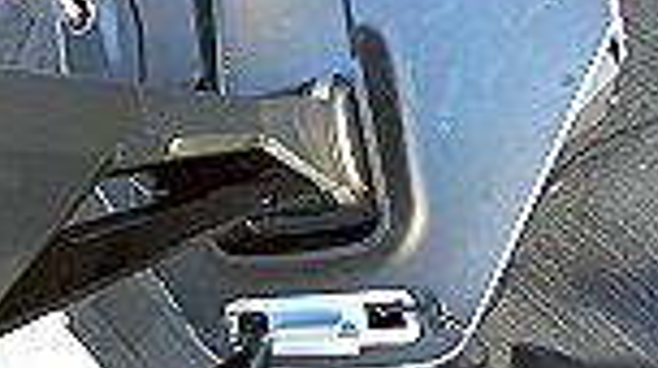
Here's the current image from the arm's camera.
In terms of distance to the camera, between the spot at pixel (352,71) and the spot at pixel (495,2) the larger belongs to the spot at pixel (352,71).
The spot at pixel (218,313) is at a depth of 45 centimetres.
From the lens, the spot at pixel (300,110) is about 28 centimetres away.
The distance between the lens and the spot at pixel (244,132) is 22 centimetres.
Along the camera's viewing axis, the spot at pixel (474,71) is 35 centimetres out.
